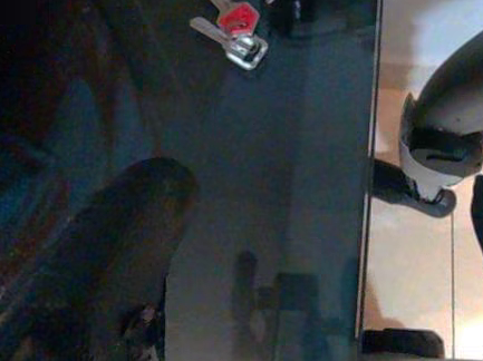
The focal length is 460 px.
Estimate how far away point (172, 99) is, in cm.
23.1
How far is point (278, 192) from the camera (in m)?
0.223
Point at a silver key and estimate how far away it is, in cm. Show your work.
Position in the image: (244, 49)
Endpoints: (190, 22), (263, 59)
Size in the image = √((263 - 190)² + (59 - 22)²) = 82 px
Physical size ≈ 4.5 cm
Distance from the camera = focal length × physical size / size in the image = 460 × 4.5 / 82 = 25.2 cm
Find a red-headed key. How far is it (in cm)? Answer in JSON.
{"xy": [237, 20], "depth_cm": 24.3}
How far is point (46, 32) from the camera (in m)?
0.240
